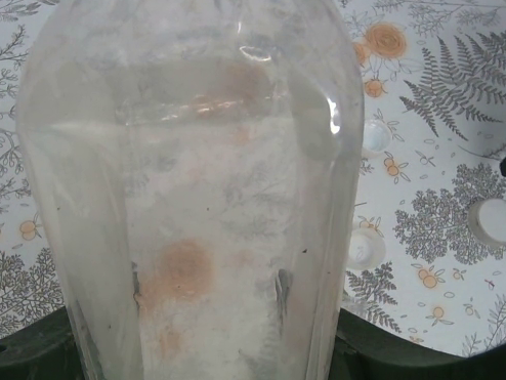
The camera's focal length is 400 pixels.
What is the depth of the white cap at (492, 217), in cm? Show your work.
True span ≈ 3.9 cm
Edge pixels: (484, 201), (505, 243)
Span in pixels = √((505 − 484)² + (243 − 201)²) = 47 px
Depth = focal length × true span / span in pixels = 400 × 3.9 / 47 = 33.2 cm
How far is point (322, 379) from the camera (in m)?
0.085
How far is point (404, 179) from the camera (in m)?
0.341
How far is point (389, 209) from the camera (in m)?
0.332
